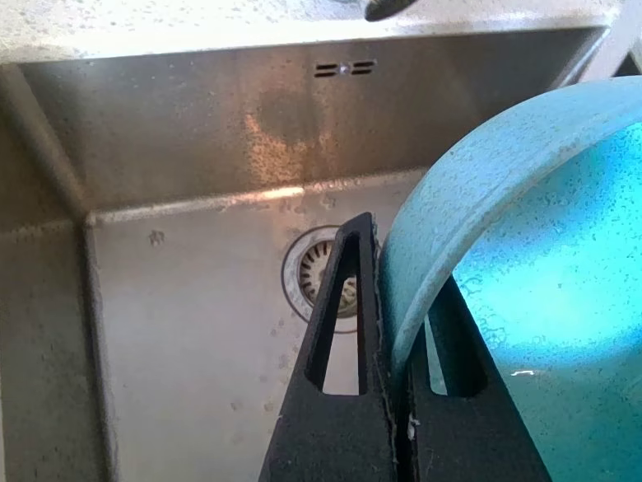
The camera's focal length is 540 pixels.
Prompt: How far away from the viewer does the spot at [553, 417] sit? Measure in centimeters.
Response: 16.3

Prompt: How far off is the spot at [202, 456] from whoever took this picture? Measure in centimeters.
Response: 46.2

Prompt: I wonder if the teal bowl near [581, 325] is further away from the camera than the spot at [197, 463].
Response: no

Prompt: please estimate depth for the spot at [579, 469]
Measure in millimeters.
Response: 156

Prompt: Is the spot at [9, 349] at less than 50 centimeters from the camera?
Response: yes

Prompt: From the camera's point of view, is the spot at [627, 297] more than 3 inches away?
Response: yes

